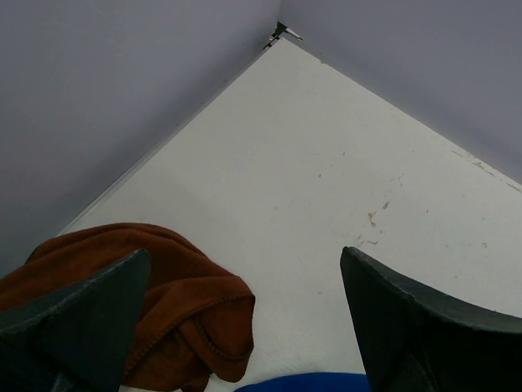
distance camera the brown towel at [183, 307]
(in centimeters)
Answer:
It's about 31.5 cm away.
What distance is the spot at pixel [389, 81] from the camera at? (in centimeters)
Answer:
59.8 cm.
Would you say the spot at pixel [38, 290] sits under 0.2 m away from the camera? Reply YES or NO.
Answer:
NO
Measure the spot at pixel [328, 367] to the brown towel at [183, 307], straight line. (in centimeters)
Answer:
roughly 18.2 cm
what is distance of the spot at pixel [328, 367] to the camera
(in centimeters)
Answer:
About 36.6 cm.
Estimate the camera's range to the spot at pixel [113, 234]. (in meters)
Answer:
About 0.356 m.
